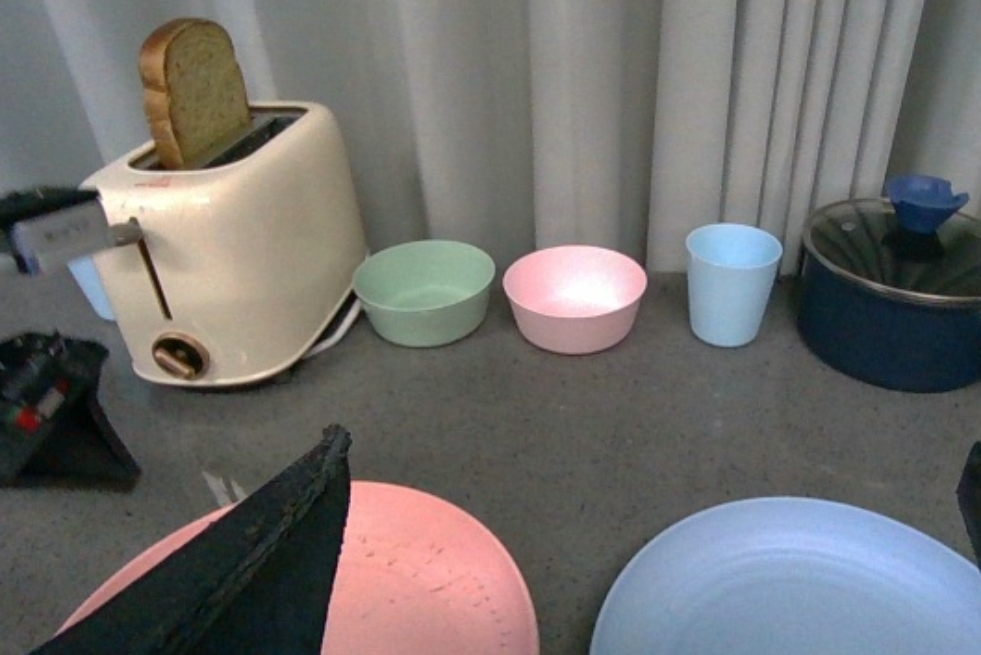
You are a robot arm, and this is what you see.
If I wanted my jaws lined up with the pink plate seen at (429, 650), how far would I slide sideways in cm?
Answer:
Left 8.7 centimetres
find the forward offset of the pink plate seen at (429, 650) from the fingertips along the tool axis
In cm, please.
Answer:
Around 15.0 centimetres
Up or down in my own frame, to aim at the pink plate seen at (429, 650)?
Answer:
Down
